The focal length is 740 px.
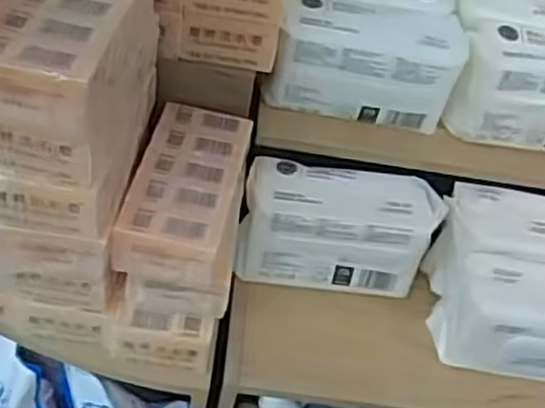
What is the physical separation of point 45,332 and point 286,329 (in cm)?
22.7

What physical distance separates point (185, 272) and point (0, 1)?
25.2 cm

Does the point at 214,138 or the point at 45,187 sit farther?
the point at 214,138

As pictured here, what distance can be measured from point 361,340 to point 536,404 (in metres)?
0.178

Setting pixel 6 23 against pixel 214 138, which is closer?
pixel 6 23

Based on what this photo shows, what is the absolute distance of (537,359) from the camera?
2.281 feet

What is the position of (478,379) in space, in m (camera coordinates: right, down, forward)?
(0.202, 0.172, 0.730)

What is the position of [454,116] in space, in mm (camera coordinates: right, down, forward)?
(184, -90, 743)

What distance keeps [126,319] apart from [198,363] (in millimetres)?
75

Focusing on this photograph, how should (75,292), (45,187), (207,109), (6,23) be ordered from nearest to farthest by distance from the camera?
1. (6,23)
2. (45,187)
3. (75,292)
4. (207,109)

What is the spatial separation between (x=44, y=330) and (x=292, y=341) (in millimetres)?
233

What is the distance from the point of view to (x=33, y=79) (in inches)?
18.28

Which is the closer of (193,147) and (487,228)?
(193,147)

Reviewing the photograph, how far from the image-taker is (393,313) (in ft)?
2.507

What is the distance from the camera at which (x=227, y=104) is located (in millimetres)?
699

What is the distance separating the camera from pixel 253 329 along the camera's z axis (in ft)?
2.374

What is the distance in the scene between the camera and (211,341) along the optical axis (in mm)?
658

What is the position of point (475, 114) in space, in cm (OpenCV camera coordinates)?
(20.4, -9.1, 73.6)

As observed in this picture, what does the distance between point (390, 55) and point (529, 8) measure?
0.209 meters

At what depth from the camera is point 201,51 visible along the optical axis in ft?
2.181

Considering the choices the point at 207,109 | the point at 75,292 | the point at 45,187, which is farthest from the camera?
the point at 207,109

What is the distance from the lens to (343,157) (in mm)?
745

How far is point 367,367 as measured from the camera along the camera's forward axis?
0.714 metres
